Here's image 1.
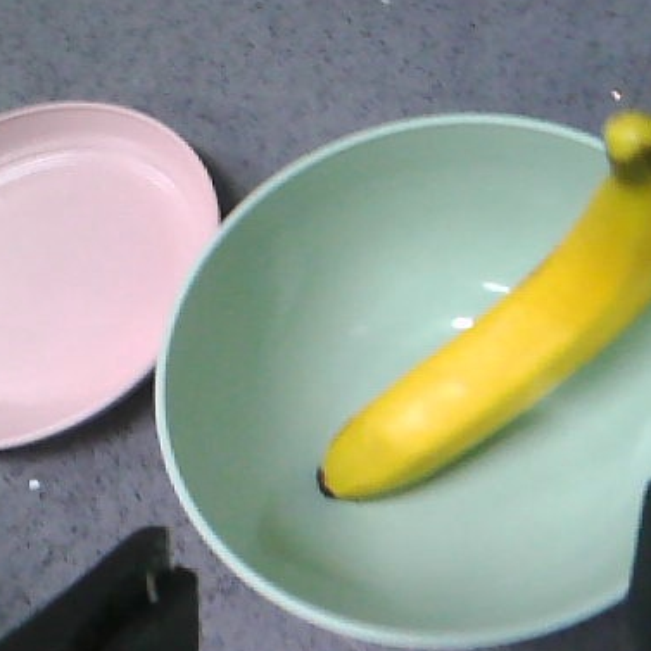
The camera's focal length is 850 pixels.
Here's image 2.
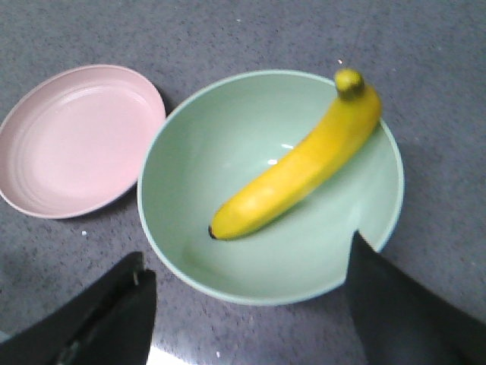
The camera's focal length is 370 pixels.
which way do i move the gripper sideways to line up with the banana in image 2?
Right

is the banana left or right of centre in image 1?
Right

